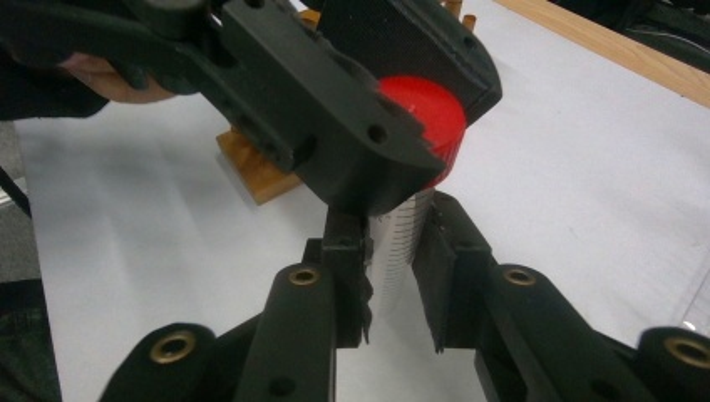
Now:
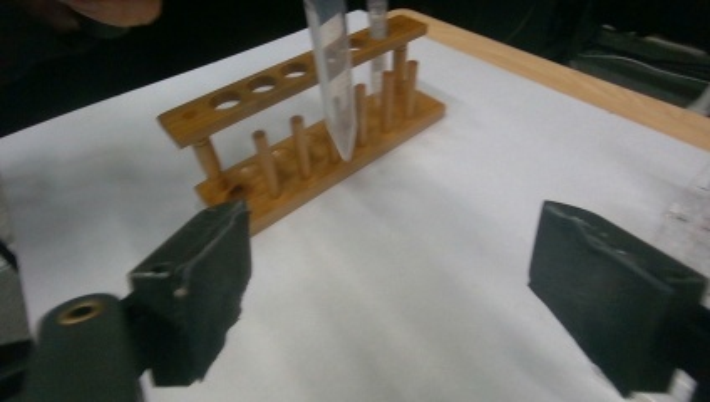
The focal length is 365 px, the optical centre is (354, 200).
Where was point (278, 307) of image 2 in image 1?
hidden
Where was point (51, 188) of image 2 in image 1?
[64, 124]
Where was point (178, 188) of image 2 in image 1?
[199, 136]
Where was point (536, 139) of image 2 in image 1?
[595, 119]
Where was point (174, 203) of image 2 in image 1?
[195, 153]
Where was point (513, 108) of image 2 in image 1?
[571, 81]
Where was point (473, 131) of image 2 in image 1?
[524, 103]
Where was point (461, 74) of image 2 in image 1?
[514, 37]
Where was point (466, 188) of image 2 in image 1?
[513, 166]
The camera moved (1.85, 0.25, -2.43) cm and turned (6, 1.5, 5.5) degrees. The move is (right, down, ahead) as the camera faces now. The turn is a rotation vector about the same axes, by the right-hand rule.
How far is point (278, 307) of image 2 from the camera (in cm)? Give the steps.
In image 1: hidden, so can't triangulate
Estimated depth ~ 23.9 cm
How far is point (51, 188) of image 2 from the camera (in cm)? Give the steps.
In image 1: (64, 124)
Lens distortion: small
Without the rotation = (64, 124) rotated by (-6, -1.5, -5.5) degrees = (48, 191)
Parallax in x = 48 - 51 = -3 px, too small to triangulate
Estimated depth ~ 32.8 cm
